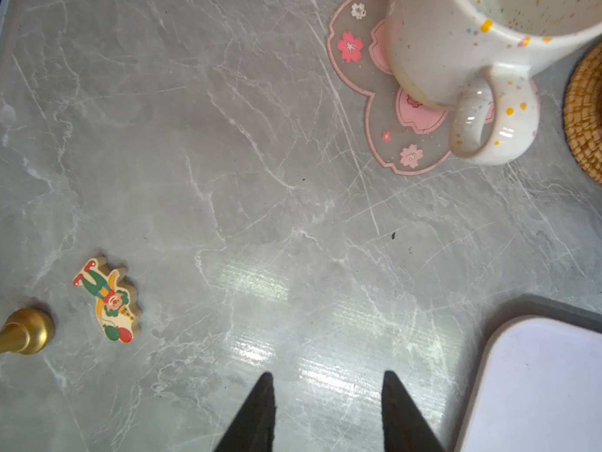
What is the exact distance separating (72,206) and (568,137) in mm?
344

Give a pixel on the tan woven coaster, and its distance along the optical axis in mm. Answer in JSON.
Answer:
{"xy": [587, 145], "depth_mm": 180}

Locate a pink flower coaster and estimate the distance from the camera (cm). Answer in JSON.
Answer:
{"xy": [355, 54], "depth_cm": 19.4}

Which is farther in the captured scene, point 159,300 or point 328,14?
point 159,300

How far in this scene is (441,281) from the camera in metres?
0.199

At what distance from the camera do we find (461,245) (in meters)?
0.196

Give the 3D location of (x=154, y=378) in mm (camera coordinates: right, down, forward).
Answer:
(-102, 101, 222)

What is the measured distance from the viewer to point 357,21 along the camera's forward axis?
19.4cm

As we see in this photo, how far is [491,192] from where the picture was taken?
19.3 cm

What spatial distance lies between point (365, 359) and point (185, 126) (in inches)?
7.74

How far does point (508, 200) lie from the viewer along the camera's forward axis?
0.192 metres

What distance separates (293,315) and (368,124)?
13.4 cm

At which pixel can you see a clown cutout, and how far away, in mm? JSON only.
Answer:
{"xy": [109, 300], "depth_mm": 212}

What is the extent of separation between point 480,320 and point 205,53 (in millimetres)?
258

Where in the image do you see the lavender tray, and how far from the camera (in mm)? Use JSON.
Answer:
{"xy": [601, 418], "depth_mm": 191}

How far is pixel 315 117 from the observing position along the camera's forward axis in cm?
20.1

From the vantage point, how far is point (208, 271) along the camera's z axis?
214 mm

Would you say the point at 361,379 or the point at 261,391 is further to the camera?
the point at 361,379

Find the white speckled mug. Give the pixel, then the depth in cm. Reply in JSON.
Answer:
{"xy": [486, 31], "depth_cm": 10.0}

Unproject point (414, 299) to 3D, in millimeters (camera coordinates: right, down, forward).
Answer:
(81, 49, 202)

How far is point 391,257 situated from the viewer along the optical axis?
202 millimetres
